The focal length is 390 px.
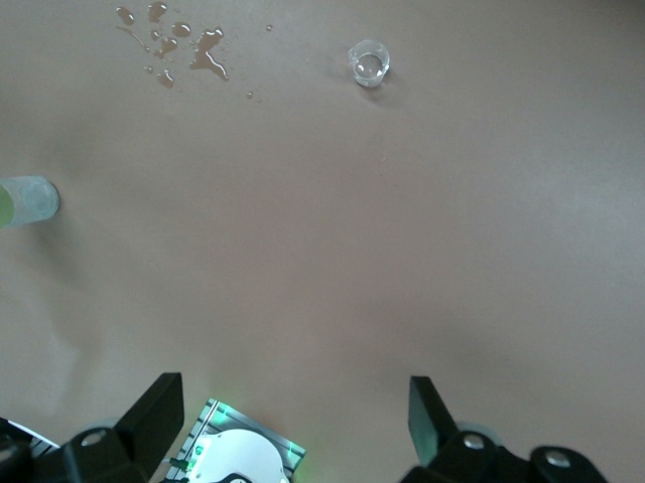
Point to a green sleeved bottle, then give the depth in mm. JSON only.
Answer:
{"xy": [26, 201], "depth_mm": 569}

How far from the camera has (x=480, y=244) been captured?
57.3 cm

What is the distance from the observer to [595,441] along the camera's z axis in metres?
0.622

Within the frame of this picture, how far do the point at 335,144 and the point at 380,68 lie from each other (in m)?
0.119

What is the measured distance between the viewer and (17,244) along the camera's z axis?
653 millimetres

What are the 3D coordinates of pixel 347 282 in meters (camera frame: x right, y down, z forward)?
(0.034, 0.061, 0.608)

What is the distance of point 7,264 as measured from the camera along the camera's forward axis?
2.176 feet

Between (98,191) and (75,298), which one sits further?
(75,298)

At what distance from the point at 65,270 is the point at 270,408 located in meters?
0.422

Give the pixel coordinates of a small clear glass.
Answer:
(367, 63)

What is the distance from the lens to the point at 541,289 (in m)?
0.578

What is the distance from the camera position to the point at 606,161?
0.529 metres

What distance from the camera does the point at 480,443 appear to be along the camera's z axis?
0.102 meters

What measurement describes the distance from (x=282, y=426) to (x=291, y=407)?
0.142 ft

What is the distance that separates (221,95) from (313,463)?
0.635 metres

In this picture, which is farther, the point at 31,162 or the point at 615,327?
the point at 31,162

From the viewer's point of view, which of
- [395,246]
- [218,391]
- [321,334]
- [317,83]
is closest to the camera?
[317,83]

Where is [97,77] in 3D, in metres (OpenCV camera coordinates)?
(-0.341, -0.248, 0.578)

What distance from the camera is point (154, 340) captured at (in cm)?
66.8
